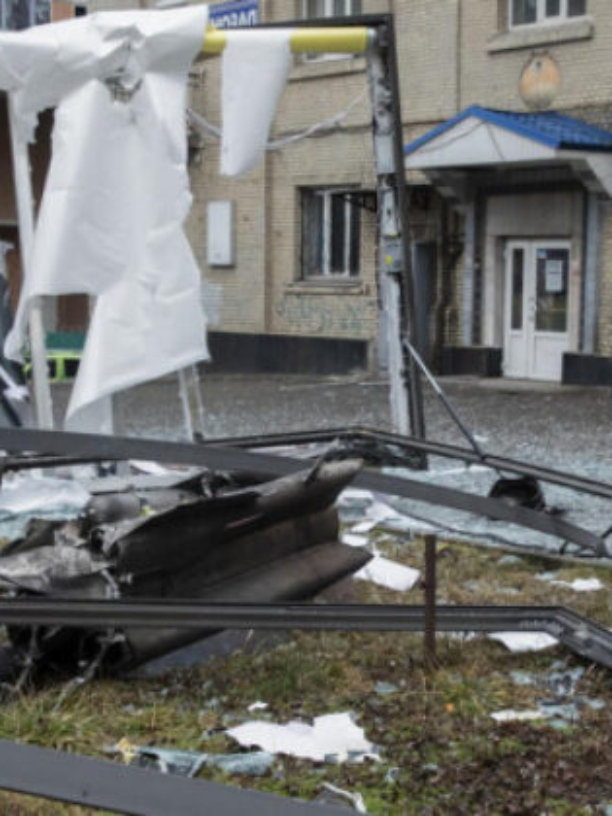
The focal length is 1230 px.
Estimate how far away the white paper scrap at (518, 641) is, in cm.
502.0
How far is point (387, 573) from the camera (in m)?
6.355
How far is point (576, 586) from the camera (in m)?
6.219
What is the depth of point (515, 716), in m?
4.312
